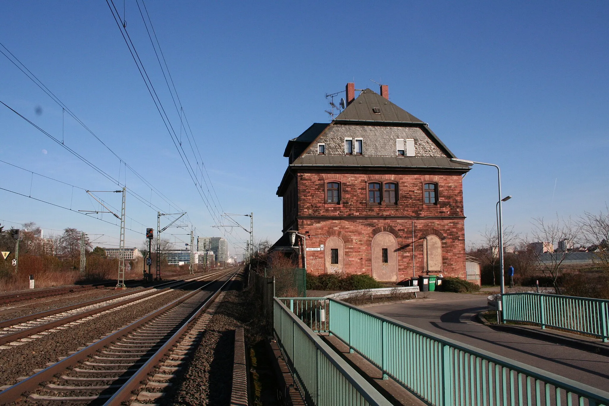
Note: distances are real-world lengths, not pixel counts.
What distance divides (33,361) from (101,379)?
226cm

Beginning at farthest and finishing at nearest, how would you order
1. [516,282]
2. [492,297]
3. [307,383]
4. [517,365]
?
1. [516,282]
2. [492,297]
3. [307,383]
4. [517,365]

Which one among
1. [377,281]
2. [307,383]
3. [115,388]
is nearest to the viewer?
[307,383]

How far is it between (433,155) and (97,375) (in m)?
29.3

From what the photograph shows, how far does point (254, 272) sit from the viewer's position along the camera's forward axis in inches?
1142

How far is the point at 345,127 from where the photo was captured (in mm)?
32875

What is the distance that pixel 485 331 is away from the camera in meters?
13.4

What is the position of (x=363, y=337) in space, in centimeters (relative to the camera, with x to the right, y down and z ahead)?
(111, 254, 882)

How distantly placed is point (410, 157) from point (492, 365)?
29.6 m

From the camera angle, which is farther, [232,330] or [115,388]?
[232,330]

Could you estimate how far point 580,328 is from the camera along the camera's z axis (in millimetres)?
11594

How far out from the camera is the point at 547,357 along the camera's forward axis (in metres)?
9.57

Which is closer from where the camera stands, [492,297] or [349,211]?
[492,297]

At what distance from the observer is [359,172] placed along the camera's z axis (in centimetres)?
3216

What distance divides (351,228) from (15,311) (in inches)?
774

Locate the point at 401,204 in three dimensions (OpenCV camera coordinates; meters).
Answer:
(6.70, 0.10, 32.38)

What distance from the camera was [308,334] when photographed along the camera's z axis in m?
5.90

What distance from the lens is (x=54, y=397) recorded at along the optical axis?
6629 mm

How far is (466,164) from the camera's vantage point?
32531 mm

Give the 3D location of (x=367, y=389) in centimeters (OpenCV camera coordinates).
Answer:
(46, 137, 343)

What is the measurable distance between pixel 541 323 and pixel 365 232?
18702 mm

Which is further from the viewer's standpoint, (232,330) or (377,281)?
(377,281)

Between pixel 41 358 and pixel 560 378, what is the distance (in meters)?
9.30
